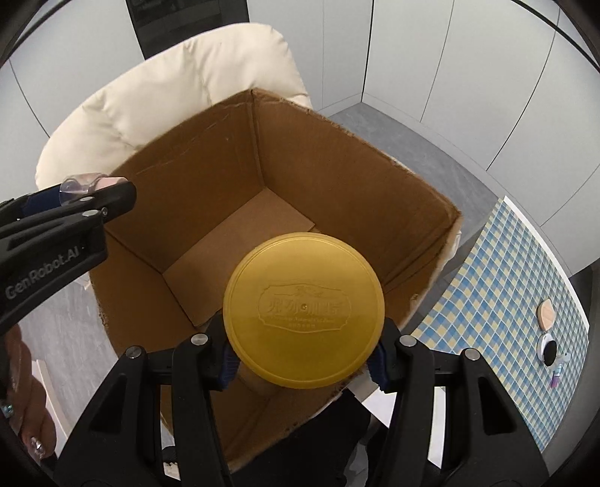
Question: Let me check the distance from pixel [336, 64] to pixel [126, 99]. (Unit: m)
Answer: 1.091 m.

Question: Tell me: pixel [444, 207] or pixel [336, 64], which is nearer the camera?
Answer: Pixel [444, 207].

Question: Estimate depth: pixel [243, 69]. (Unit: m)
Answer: 0.313 m.

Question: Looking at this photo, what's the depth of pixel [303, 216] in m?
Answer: 0.408 m.

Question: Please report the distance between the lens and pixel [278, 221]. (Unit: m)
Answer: 0.407 m.

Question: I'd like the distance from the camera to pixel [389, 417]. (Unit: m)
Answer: 0.228 m.

